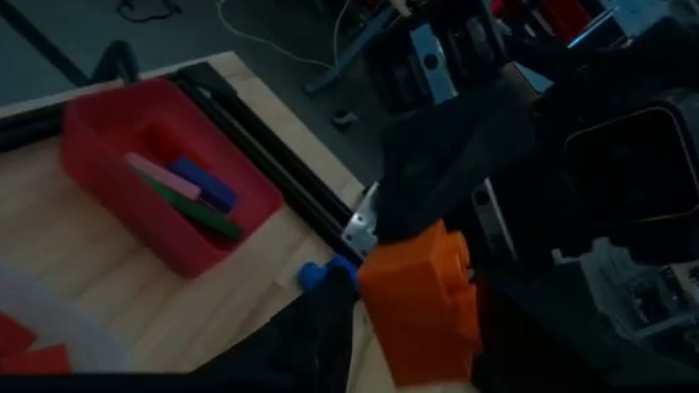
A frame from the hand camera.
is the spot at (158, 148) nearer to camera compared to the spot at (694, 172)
No
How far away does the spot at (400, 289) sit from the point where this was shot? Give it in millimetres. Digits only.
98
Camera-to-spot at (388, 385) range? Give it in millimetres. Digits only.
508
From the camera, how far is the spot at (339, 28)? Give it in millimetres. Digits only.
3312
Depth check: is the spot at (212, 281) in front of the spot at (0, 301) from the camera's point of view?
No
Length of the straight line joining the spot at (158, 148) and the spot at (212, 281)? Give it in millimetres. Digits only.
158
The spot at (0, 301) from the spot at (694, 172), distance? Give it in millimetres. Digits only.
413
